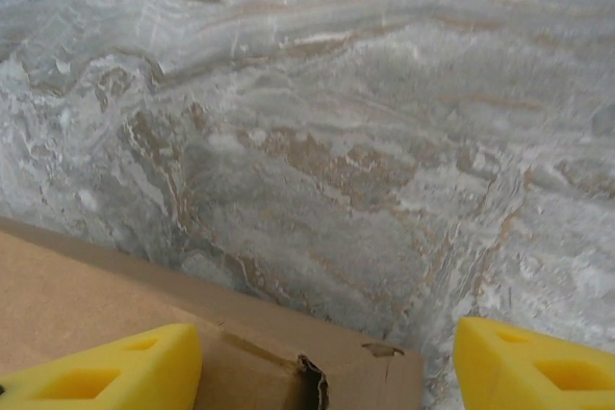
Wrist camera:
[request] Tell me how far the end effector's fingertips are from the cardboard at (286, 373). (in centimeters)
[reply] 1.1 centimeters.
